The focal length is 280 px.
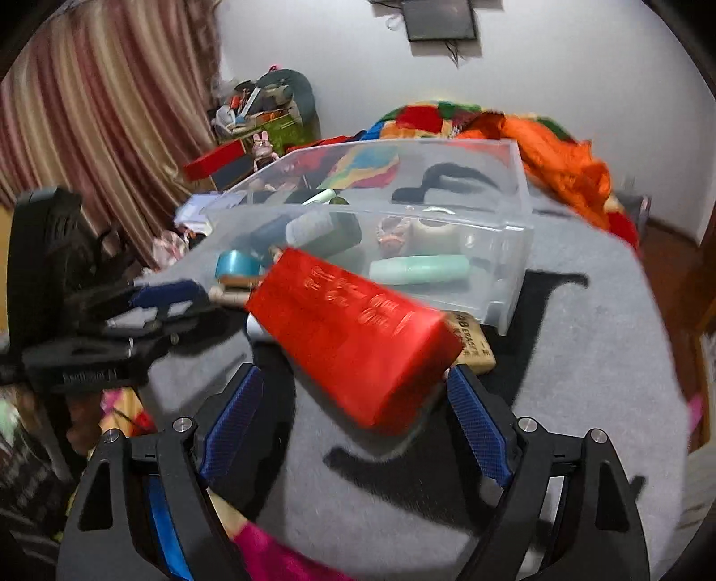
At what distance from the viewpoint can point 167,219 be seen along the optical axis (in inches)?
61.97

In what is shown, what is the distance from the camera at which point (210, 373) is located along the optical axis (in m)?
0.169

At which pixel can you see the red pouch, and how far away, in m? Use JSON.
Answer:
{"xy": [354, 340], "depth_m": 0.111}

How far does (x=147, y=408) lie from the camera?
6.14 inches

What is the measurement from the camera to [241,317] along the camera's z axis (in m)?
0.206

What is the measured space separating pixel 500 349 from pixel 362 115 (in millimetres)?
1930

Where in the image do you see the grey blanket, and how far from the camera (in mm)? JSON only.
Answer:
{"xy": [582, 380], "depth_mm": 114}

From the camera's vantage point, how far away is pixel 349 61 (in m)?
1.306

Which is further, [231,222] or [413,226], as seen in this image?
[231,222]

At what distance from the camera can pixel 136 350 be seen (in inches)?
3.89

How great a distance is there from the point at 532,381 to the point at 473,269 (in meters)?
0.072

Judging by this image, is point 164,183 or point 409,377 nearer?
point 409,377

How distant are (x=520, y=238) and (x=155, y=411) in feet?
0.827

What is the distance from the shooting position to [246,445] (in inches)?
5.02

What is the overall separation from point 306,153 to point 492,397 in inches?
12.72

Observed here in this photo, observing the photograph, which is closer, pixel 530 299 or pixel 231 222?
pixel 530 299

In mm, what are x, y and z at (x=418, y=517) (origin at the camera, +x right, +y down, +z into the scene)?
(29, 96, 89)

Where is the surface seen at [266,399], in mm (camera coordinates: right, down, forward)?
(-51, 60, 149)

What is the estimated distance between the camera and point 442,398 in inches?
5.17

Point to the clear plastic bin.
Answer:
(515,268)
